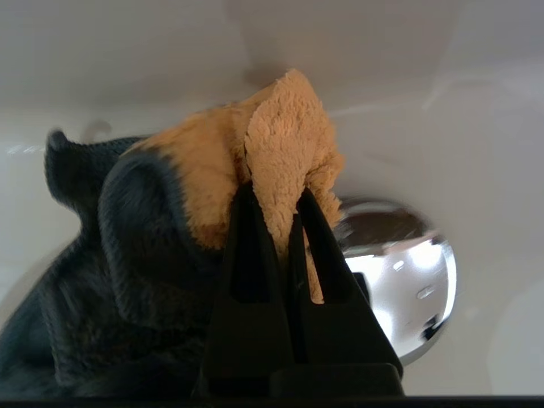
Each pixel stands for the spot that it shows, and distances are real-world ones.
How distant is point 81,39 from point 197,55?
0.143 ft

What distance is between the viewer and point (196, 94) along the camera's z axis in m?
0.14

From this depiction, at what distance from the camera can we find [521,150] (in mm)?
152

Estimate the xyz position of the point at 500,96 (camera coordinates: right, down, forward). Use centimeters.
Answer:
(8.8, -4.2, 15.0)

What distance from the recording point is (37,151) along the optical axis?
5.51 inches

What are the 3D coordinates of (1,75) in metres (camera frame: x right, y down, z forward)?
(-0.102, -0.049, 0.130)

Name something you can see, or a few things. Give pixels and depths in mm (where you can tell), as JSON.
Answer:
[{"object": "towel", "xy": [286, 130]}, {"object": "chrome drain plug", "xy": [404, 283]}, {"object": "basin floor", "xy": [501, 169], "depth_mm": 153}]

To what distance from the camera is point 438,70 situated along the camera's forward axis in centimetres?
14.9

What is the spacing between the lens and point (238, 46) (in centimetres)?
14.2

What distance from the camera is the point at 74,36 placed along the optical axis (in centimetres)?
13.2

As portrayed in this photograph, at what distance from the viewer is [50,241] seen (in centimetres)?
14.2

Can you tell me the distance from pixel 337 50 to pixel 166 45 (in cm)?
6.6

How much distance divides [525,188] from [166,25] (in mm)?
154

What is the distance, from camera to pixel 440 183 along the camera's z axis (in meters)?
0.15

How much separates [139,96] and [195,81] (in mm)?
23
